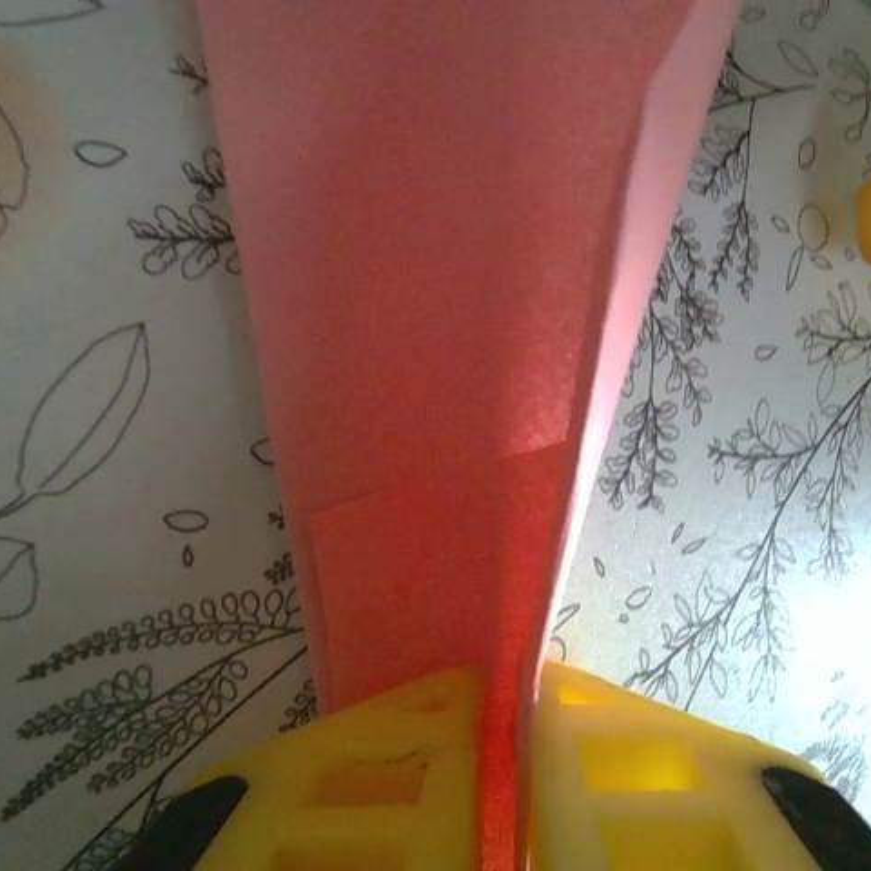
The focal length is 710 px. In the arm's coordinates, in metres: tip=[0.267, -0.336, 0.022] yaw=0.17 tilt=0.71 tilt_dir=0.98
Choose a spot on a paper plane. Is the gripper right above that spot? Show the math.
Paper plane: pixel (449, 273)
Where the gripper would land: (485, 685)
Gap right in the picture ≈ -0.010 m
Gap up in the picture ≈ 0.054 m
Picture right, in the arm's axes = (cos(yaw), sin(yaw)) = (cos(0.17), sin(0.17)) = (0.986, 0.169)
Picture up, in the arm's axes = (-sin(yaw), cos(yaw)) = (-0.169, 0.986)
Move = gap right * picture right + gap up * picture up = -0.010 * (0.986, 0.169) + 0.054 * (-0.169, 0.986) = (-0.019, 0.052) m
New position = tip + move = (0.267, -0.336) + (-0.019, 0.052) = (0.248, -0.284) m
Distance to move = sqrt((-0.019)^2 + 0.052^2) = 0.055 m
Lined up (within 0.02 m)? 0.055 >= 0.02, so no
